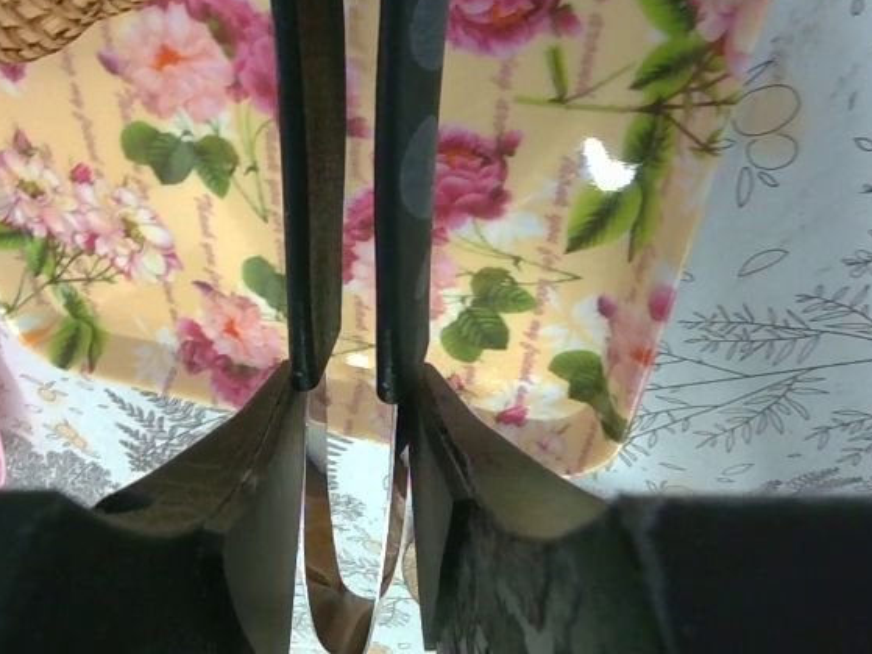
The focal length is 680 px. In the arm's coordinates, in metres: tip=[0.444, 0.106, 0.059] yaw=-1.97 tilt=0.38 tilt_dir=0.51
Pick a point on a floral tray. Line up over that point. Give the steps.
Floral tray: at (105, 145)
Going straight down, the gripper lands at: (414, 250)
Offset right in the image ≈ -0.092 m
Offset up in the image ≈ 0.021 m
Image right, in the arm's axes = (cos(yaw), sin(yaw)) = (cos(-1.97), sin(-1.97)) = (-0.389, -0.921)
Image up, in the arm's axes = (-sin(yaw), cos(yaw)) = (0.921, -0.389)
Move = offset right × image right + offset up × image up = -0.092 × (-0.389, -0.921) + 0.021 × (0.921, -0.389) = (0.055, 0.077) m
Goal = tip + move = (0.444, 0.106) + (0.055, 0.077) = (0.499, 0.183) m
Distance to move = √(0.055² + 0.077²) = 0.095 m
Lined up before moving (within 0.02 m)? 0.095 ≥ 0.02, so no
